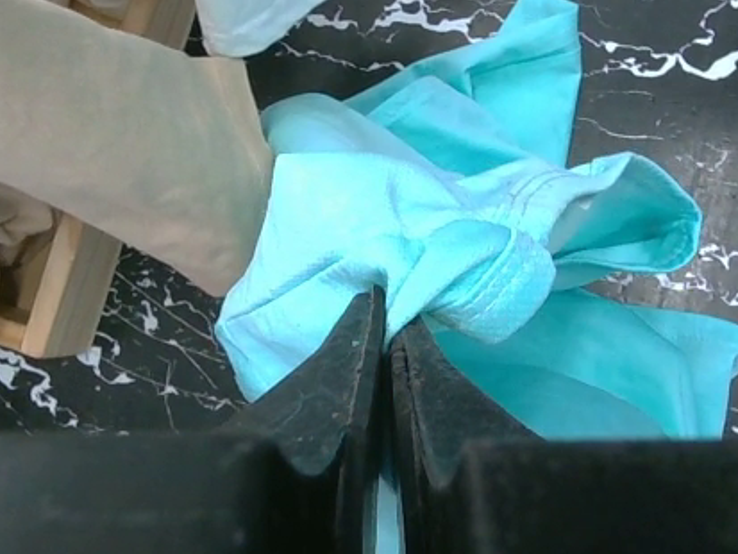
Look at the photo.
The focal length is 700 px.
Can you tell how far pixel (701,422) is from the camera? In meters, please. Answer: Approximately 0.391 meters.
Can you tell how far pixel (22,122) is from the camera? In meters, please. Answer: Approximately 0.182 meters.
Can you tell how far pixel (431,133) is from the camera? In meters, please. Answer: Approximately 0.407 meters.
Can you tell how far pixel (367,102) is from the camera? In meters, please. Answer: Approximately 0.439 meters.
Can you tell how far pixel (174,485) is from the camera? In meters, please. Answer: Approximately 0.033 meters.
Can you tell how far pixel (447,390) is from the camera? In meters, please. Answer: Approximately 0.094 meters.
